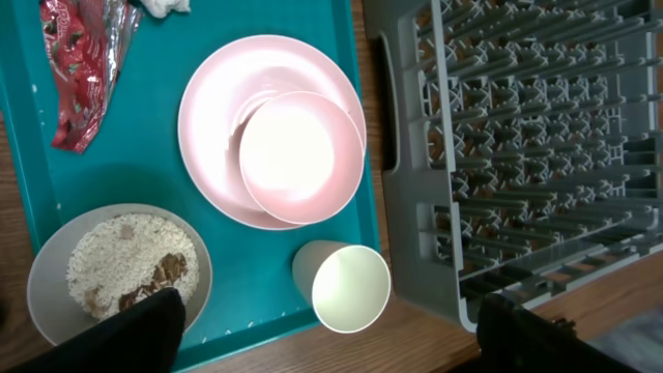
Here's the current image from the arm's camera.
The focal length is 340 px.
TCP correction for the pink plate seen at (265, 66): 6.5 centimeters to the left and 3.4 centimeters up
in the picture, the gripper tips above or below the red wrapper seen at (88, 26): below
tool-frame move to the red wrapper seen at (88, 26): 18.9 centimeters to the left, 7.1 centimeters up and 21.6 centimeters forward
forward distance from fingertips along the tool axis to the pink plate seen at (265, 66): 27.4 centimeters
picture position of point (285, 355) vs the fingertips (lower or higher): lower
